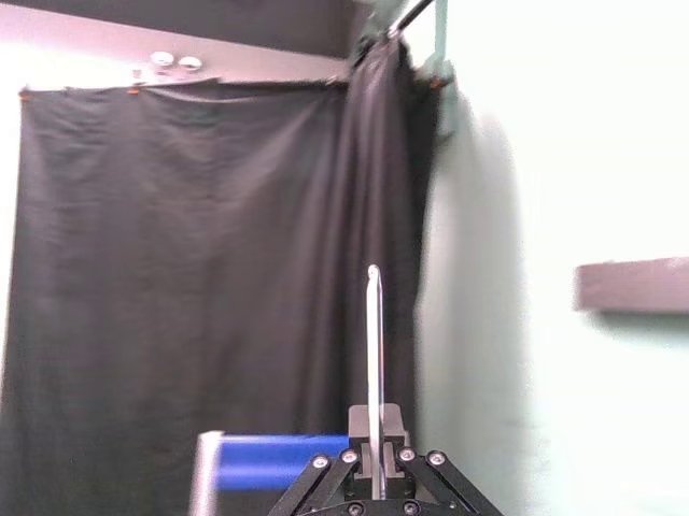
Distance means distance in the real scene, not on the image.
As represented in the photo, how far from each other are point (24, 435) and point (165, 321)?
1.771ft

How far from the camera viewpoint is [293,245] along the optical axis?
134.0 centimetres

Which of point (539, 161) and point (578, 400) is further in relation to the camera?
point (539, 161)

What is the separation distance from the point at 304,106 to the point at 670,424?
4.203ft

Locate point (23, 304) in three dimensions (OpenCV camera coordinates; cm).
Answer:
(-104.6, 12.8, 134.8)

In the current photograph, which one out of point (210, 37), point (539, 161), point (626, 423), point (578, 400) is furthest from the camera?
point (210, 37)

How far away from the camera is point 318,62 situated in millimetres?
1634

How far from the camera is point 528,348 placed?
0.971m

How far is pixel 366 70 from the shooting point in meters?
1.270

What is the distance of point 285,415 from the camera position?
1.241m

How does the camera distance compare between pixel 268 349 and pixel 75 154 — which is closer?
pixel 268 349

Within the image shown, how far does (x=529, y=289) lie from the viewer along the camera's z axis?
97.6cm

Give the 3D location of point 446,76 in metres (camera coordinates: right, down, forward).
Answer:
(0.313, -0.606, 1.356)

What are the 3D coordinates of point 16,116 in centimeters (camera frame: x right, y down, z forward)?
(-114.2, -51.1, 144.6)

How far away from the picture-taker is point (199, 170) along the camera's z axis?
1387 mm

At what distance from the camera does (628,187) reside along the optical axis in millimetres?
739

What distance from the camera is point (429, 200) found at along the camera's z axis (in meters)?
1.219

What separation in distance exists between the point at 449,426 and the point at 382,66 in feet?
3.524

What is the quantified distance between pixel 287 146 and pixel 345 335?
65.6cm

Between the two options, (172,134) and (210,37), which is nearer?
(172,134)

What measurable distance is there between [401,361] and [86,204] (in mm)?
1159

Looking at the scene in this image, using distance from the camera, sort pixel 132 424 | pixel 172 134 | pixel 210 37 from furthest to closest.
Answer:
pixel 210 37 → pixel 172 134 → pixel 132 424

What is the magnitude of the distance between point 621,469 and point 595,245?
0.398 m
